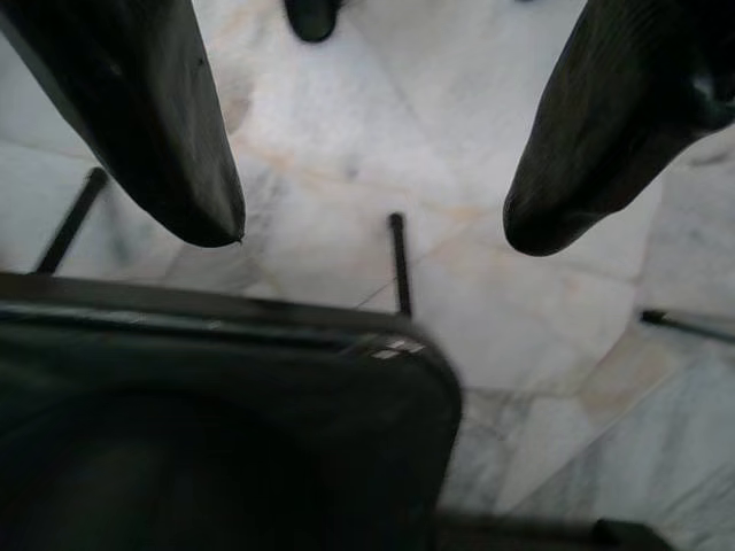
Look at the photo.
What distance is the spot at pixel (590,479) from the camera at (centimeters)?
90.5
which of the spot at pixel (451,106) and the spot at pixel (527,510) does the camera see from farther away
spot at pixel (527,510)
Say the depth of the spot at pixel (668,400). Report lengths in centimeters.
88.4
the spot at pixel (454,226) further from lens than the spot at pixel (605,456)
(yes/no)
No
